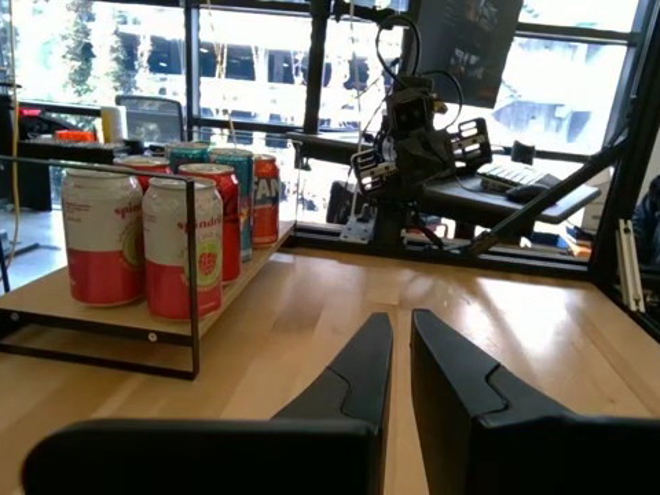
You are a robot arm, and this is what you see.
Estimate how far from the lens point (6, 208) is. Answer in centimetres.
281.8 centimetres

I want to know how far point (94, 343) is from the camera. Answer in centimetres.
44.1 centimetres

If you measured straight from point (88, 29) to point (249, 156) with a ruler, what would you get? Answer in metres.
3.357 metres

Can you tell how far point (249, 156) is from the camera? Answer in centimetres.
51.7 centimetres

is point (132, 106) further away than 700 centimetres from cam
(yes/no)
no

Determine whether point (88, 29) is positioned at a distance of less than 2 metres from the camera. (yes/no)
no

